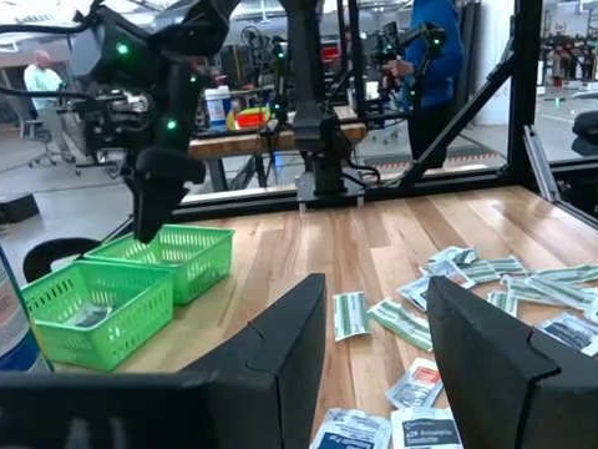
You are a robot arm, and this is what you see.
Input: How close are the fingertips to the green bin at pixel <204, 267>, distance-wise?
Output: 42.6 cm
Input: What's the image-vertical offset of the white packet at pixel <415, 391> from the gripper's line in the wrist camera?
Output: down 17.5 cm
Input: Compute the left/right, up/down and forward/back components of the move to the green-and-white strip at pixel <351, 326>, in the hand frame.
Output: left 0.7 cm, down 17.7 cm, forward 25.5 cm
Input: How should I move, left or right, to get my gripper in line with the white packet at pixel <415, 391>?
Output: right
Input: How far ahead of the fingertips, along the gripper's axis, is the white packet at pixel <415, 391>?
Output: 16.1 cm
